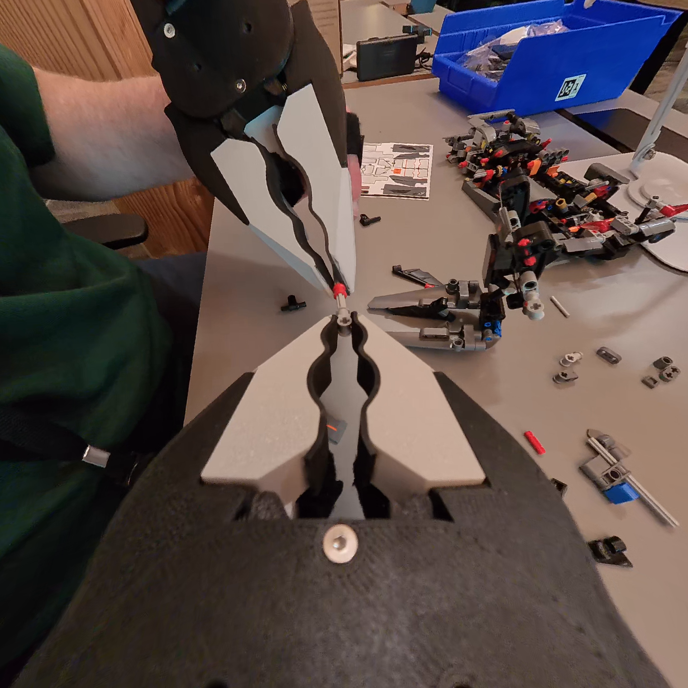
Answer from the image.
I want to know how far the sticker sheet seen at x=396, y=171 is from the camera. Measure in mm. 417 mm
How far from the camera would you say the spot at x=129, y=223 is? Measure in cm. 49.0 cm
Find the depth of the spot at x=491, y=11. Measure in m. 0.527 m
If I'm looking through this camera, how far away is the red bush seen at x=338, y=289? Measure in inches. 6.4 in
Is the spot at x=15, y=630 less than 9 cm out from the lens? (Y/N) N
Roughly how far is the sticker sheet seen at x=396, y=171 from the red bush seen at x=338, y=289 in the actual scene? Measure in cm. 34.5 cm
